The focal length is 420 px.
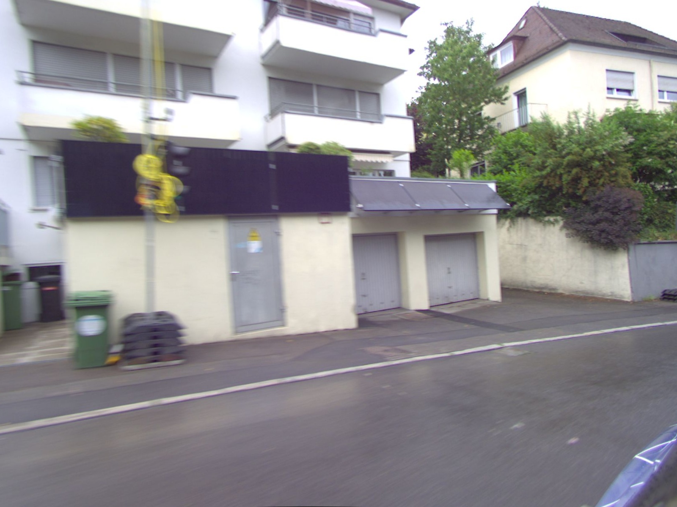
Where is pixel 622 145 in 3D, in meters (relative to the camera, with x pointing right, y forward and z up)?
(9.84, 15.24, 3.61)

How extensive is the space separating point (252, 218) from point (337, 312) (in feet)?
8.42

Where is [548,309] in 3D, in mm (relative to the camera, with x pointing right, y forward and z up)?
(5439, 11340, -1407)

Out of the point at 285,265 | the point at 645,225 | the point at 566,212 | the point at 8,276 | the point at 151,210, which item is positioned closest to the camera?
the point at 151,210

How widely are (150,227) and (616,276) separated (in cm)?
1375

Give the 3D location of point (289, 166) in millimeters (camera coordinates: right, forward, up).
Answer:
(-952, 7995, 1610)

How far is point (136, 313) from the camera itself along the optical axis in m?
6.43

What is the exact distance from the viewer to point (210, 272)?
23.9ft

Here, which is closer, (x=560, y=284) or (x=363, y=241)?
(x=363, y=241)

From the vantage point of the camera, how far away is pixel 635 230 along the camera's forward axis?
524 inches

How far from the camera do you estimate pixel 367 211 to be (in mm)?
10679

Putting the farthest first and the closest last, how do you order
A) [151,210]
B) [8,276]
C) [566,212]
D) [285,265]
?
1. [566,212]
2. [8,276]
3. [285,265]
4. [151,210]

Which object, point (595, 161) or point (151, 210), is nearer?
point (151, 210)

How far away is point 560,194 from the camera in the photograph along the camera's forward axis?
15093 millimetres

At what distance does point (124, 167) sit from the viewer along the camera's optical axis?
6437mm

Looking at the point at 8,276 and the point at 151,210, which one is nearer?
the point at 151,210

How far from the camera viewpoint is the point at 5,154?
957 centimetres

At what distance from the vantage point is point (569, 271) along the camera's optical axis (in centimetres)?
1489

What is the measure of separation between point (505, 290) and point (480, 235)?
11.4 ft

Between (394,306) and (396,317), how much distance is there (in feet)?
3.26

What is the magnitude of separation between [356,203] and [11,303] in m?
7.97

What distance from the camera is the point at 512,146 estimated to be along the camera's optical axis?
18229 millimetres

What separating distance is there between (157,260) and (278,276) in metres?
2.21
